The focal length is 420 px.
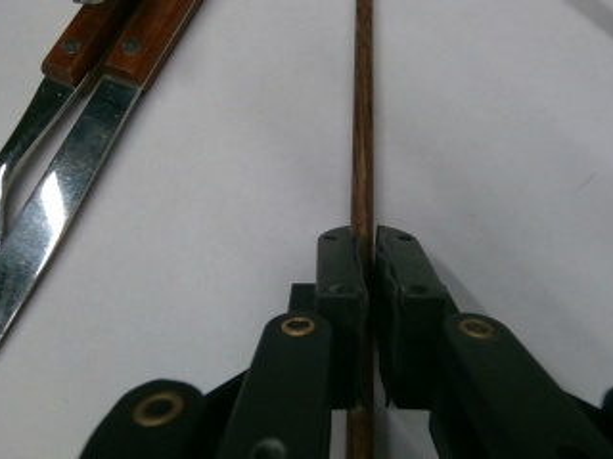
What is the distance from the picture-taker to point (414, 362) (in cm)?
7.3

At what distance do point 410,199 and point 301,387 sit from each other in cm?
7.4

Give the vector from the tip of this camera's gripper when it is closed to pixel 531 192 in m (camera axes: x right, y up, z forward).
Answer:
(0.050, 0.017, 0.002)

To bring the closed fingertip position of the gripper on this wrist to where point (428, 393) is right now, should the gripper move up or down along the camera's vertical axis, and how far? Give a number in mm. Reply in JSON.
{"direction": "down", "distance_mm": 23}

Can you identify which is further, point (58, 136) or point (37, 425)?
point (58, 136)

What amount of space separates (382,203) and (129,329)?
76mm

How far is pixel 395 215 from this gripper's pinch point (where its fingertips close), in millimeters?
16

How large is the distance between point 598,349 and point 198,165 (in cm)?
11.7

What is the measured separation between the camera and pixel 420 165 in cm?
11.9

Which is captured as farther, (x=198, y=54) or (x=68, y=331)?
(x=198, y=54)

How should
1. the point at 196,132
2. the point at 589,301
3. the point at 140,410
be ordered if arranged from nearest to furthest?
the point at 140,410 → the point at 589,301 → the point at 196,132

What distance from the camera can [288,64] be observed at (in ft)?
0.44

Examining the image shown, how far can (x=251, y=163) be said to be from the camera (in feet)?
0.41

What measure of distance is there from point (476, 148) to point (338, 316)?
74 mm

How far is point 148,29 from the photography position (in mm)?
132

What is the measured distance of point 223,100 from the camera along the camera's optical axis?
0.431 feet

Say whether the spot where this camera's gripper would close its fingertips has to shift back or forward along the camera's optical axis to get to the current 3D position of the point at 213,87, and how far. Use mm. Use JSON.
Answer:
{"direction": "forward", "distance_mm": 22}

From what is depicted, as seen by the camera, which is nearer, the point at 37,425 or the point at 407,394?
the point at 407,394

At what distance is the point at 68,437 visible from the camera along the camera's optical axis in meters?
0.10

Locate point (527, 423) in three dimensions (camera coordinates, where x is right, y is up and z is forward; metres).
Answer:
(0.026, -0.023, 0.048)

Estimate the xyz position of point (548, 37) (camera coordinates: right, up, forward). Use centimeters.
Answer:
(7.8, 6.2, 13.0)

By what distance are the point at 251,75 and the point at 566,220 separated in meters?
0.10

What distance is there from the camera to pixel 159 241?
118 millimetres

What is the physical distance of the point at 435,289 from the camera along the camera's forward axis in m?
0.07

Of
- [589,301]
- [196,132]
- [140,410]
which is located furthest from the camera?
[196,132]

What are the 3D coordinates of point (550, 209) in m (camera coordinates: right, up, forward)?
(0.067, 0.006, 0.112)

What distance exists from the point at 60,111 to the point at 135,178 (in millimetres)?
33
